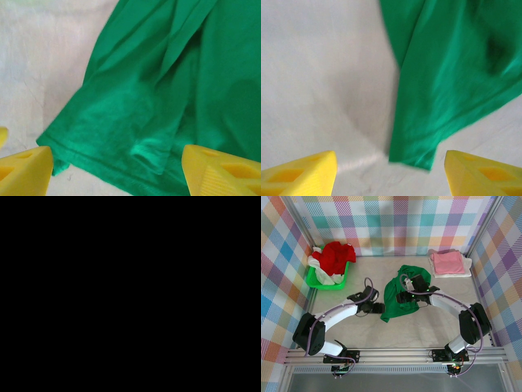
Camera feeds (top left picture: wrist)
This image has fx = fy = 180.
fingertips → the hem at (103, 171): 0.128 meters.
